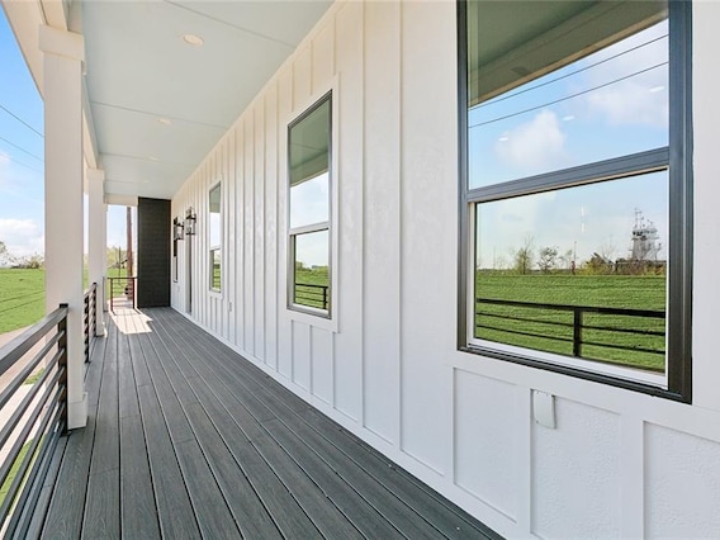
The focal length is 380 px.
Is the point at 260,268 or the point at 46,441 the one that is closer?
the point at 46,441

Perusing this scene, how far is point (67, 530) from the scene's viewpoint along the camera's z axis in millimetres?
1657

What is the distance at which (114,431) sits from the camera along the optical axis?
266cm

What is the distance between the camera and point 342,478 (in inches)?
79.2

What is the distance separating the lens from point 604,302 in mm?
1622

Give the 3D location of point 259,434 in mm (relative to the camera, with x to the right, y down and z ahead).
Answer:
(-674, 1106, 2563)

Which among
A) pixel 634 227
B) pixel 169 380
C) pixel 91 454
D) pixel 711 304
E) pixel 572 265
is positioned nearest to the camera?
pixel 711 304

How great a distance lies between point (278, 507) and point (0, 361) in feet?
4.13

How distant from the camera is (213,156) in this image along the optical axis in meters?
6.20

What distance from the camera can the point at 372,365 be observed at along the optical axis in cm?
237

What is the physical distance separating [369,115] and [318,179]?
2.78ft

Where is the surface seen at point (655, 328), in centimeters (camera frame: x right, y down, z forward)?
(104, 21, 128)

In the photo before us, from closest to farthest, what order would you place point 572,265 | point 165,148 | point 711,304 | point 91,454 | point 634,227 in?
point 711,304 < point 634,227 < point 572,265 < point 91,454 < point 165,148

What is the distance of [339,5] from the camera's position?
2683 mm

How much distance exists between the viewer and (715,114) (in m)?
0.98

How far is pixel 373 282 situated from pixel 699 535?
1728mm

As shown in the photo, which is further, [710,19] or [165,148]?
[165,148]

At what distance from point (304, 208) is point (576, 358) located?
2447 mm

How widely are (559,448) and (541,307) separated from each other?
622mm

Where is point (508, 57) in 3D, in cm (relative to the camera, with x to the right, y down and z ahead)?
(69, -98, 170)

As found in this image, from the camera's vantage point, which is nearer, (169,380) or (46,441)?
(46,441)

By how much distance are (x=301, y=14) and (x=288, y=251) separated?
1.88 m

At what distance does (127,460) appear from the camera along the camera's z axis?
224 centimetres
